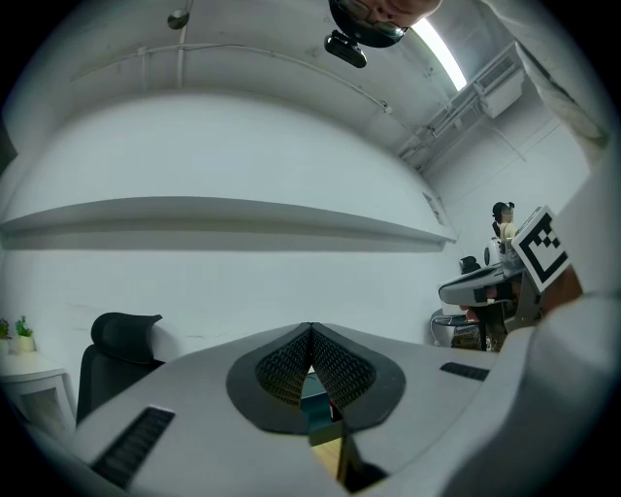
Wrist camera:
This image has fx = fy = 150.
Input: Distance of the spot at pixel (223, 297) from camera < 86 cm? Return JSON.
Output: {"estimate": true}
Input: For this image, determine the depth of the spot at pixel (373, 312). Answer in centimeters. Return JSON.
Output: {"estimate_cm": 78.7}
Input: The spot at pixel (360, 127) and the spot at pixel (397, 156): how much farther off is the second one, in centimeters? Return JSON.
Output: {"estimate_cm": 40.9}
